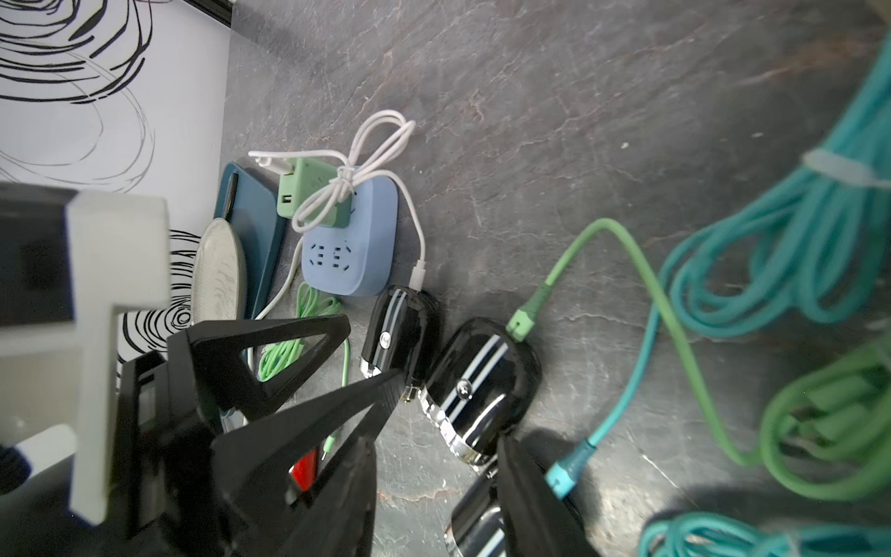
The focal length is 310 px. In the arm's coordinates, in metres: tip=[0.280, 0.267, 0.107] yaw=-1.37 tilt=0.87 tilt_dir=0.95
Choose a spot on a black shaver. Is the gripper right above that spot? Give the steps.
Black shaver: at (484, 381)
Where the gripper would land: (550, 397)
Gap right in the picture ≈ -0.023 m
Gap up in the picture ≈ 0.010 m
Picture right, in the arm's axes = (cos(yaw), sin(yaw)) = (cos(-1.37), sin(-1.37)) = (0.199, -0.980)
Picture up, in the arm's axes = (-sin(yaw), cos(yaw)) = (0.980, 0.199)
Move = gap right * picture right + gap up * picture up = -0.023 * (0.199, -0.980) + 0.010 * (0.980, 0.199) = (0.005, 0.025) m
Goal = tip + move = (0.280, 0.267) + (0.005, 0.025) = (0.285, 0.292) m
Length of the move = sqrt(0.005^2 + 0.025^2) = 0.025 m
Lined up (within 0.02 m)? 0.025 >= 0.02, so no
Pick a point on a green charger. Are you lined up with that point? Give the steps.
Green charger: at (313, 172)
Where the gripper would land: (550, 397)
Gap right in the picture ≈ -0.133 m
Gap up in the picture ≈ 0.132 m
Picture right, in the arm's axes = (cos(yaw), sin(yaw)) = (cos(-1.37), sin(-1.37)) = (0.199, -0.980)
Picture up, in the arm's axes = (-sin(yaw), cos(yaw)) = (0.980, 0.199)
Move = gap right * picture right + gap up * picture up = -0.133 * (0.199, -0.980) + 0.132 * (0.980, 0.199) = (0.103, 0.157) m
Goal = tip + move = (0.280, 0.267) + (0.103, 0.157) = (0.383, 0.424) m
Length of the move = sqrt(0.103^2 + 0.157^2) = 0.188 m
Lined up (within 0.02 m)? 0.188 >= 0.02, so no
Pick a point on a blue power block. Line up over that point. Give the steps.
Blue power block: at (348, 256)
Where the gripper would land: (550, 397)
Gap right in the picture ≈ -0.143 m
Gap up in the picture ≈ 0.084 m
Picture right, in the arm's axes = (cos(yaw), sin(yaw)) = (cos(-1.37), sin(-1.37)) = (0.199, -0.980)
Picture up, in the arm's axes = (-sin(yaw), cos(yaw)) = (0.980, 0.199)
Move = gap right * picture right + gap up * picture up = -0.143 * (0.199, -0.980) + 0.084 * (0.980, 0.199) = (0.054, 0.157) m
Goal = tip + move = (0.280, 0.267) + (0.054, 0.157) = (0.334, 0.424) m
Length of the move = sqrt(0.054^2 + 0.157^2) = 0.166 m
Already lined up (within 0.02 m)? 0.166 >= 0.02, so no
